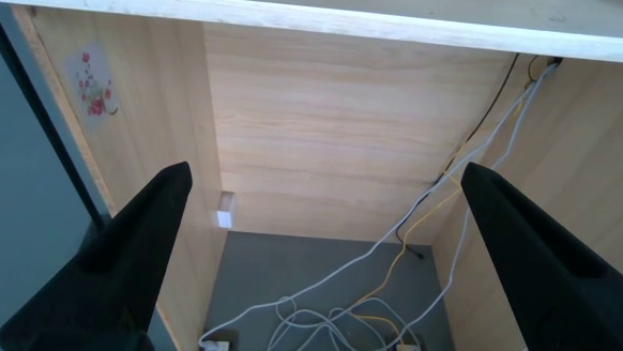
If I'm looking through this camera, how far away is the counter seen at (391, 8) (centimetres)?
26 cm.
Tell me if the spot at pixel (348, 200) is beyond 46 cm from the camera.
Yes.
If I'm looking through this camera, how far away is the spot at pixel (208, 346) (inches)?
38 in.
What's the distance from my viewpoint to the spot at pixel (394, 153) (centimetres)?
98 cm.
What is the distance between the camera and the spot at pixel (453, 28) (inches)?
10 in.
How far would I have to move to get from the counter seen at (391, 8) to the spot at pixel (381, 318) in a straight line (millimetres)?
995 mm.
